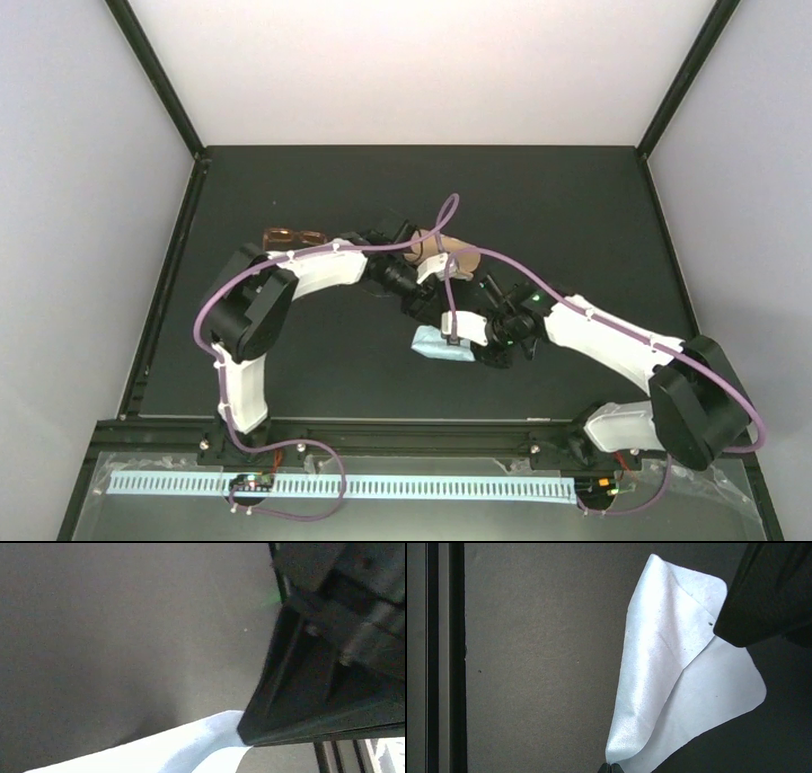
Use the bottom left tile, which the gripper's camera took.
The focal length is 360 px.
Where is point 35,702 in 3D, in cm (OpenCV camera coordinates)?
(-8.4, 2.2, 16.8)

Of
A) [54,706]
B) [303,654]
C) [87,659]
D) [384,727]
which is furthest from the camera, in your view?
[87,659]

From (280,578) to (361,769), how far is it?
0.632ft

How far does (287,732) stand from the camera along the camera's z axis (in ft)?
0.50

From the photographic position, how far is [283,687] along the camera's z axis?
15.8 centimetres

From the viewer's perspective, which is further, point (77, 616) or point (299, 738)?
point (77, 616)

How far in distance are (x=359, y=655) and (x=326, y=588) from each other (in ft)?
0.10

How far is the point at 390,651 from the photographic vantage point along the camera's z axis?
8.5 cm

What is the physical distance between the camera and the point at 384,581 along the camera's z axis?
0.08 m

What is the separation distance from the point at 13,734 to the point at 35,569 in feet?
0.34

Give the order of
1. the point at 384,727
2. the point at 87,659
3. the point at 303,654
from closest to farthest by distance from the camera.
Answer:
1. the point at 384,727
2. the point at 303,654
3. the point at 87,659

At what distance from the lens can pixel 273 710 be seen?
161 millimetres

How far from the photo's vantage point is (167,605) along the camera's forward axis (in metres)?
0.26

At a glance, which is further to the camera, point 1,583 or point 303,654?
point 1,583

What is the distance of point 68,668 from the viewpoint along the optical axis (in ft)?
0.62

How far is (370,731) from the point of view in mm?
129

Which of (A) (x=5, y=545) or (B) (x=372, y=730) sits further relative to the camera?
(A) (x=5, y=545)

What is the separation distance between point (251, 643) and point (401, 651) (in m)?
0.21

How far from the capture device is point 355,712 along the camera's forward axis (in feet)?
0.39

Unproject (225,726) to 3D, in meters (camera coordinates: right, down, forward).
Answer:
(0.013, 0.039, 0.202)

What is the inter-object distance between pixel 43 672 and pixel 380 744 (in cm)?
29.0

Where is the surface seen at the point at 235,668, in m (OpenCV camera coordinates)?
(0.023, 0.008, 0.269)

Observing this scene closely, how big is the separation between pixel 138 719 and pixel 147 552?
0.14 meters
